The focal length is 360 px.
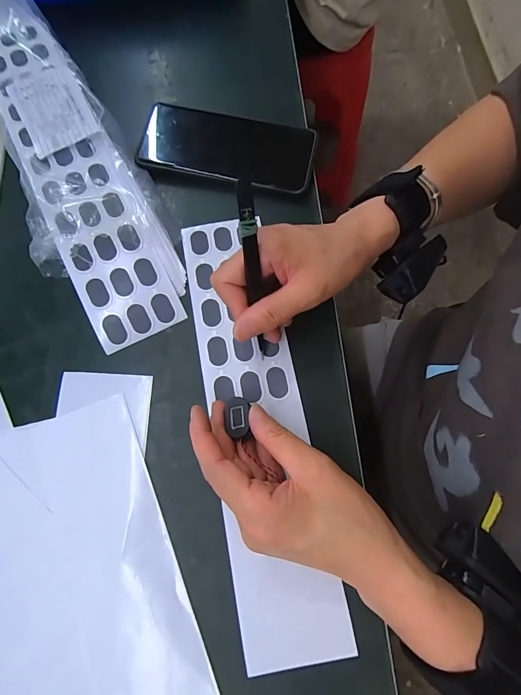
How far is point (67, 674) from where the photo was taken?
21.9 centimetres

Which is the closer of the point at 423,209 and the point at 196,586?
the point at 196,586

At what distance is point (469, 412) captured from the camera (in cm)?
26.4

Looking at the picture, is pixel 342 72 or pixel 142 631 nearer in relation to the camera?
pixel 142 631

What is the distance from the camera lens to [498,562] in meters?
0.231

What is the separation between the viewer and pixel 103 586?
0.237m

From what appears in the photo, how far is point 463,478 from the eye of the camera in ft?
0.910

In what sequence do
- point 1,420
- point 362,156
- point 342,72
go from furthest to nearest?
point 362,156
point 342,72
point 1,420

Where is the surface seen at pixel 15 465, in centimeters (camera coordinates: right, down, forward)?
(-18.5, 8.9, 25.7)

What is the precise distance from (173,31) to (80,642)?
568 millimetres

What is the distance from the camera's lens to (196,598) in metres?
0.238

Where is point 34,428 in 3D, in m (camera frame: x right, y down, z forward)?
(-0.176, 0.063, 0.268)

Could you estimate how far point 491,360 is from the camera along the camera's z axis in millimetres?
251

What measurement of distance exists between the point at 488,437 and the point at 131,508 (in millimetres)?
253

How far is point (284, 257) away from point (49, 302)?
0.669 feet

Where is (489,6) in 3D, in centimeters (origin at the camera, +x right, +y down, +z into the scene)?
(70.6, -105.5, 117.8)

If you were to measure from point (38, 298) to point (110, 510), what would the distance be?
0.187 m

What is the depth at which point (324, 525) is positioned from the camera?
0.648ft

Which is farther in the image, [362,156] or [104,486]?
[362,156]

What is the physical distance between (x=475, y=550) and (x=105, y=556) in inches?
9.78

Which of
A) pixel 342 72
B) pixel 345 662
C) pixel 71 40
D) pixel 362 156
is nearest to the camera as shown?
pixel 345 662

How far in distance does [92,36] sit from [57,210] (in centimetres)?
25.4

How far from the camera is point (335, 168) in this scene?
1.147 meters
